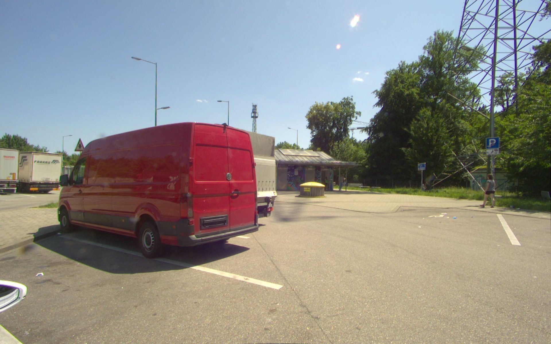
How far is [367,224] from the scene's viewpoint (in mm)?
9437

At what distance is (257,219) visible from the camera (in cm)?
615

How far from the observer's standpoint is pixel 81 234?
7725mm

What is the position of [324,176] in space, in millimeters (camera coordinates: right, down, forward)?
(5309, -47, 30869)

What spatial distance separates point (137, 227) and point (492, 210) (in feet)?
49.5

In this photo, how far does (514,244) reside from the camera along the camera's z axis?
6521 mm

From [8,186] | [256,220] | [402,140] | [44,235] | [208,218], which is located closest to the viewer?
[208,218]

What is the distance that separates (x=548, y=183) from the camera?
2394 cm

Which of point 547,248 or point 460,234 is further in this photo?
point 460,234

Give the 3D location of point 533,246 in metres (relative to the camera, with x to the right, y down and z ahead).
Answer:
(5.75, 1.49, 6.27)

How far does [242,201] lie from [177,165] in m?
1.48

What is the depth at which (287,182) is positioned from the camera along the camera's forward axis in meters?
29.4

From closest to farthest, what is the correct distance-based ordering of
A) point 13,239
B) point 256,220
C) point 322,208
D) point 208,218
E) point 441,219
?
point 208,218
point 256,220
point 13,239
point 441,219
point 322,208

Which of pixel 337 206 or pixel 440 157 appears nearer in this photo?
pixel 337 206

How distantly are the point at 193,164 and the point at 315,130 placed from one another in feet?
214

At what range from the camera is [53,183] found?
28.6 metres

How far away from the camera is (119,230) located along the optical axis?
20.2 feet

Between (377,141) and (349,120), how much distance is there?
13.0 metres

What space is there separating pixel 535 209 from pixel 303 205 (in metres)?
11.1

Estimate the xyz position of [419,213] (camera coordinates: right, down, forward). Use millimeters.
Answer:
(6493, 1563, 12684)

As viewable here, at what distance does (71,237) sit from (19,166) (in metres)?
25.7

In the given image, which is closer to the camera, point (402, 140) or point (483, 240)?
point (483, 240)

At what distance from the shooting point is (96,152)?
707 cm
